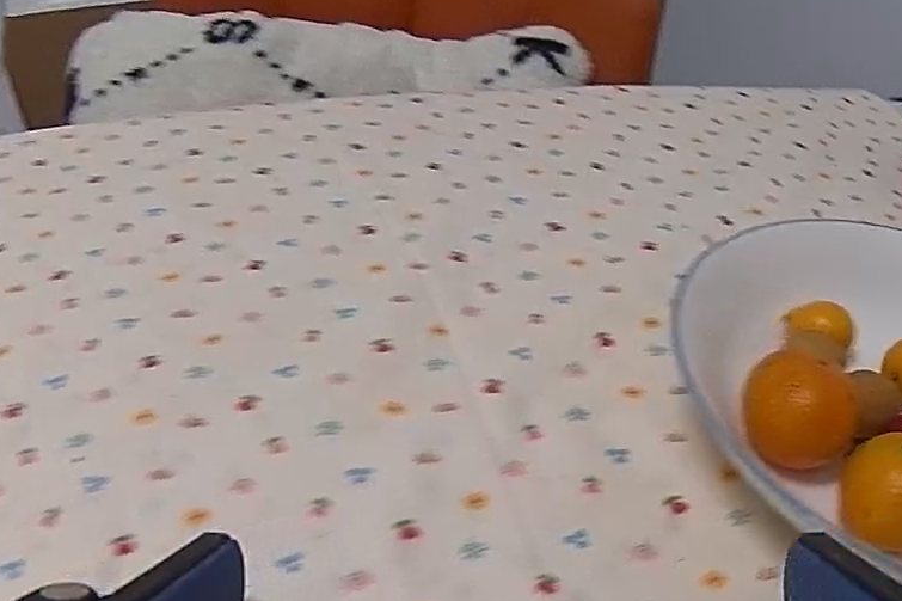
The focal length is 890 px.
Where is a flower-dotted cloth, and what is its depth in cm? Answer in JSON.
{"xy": [370, 339], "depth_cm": 33.9}
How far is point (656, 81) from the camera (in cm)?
191.4
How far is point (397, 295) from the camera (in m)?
0.362
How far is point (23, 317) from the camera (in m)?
0.326
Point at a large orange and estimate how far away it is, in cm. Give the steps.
Position in the image: (796, 404)
Endpoints: (799, 353), (799, 470)
Span in pixels = 470 - 353 = 117 px
True span ~ 3.9 cm
Depth = focal length * true span / span in pixels = 890 * 3.9 / 117 = 29.7 cm
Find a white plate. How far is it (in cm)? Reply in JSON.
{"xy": [901, 286], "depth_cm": 36.8}
